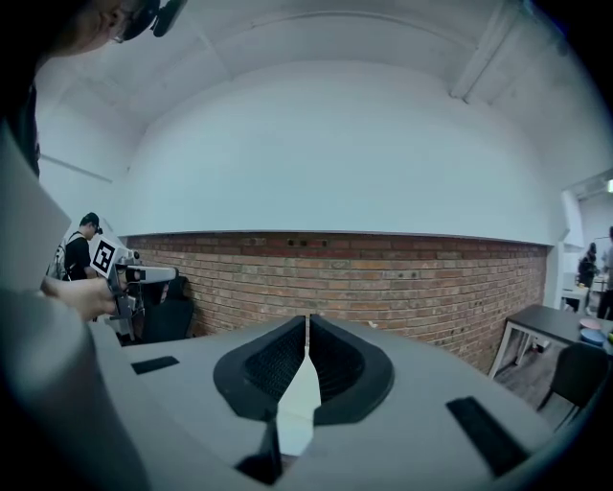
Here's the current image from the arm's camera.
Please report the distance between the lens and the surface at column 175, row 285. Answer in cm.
82.4 cm
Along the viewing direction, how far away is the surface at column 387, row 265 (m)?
0.771 m
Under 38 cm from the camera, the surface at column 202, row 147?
no
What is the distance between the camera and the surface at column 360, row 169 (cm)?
68.0 cm
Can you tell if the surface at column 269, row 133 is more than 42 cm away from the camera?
yes
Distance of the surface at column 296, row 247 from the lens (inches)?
33.3 in
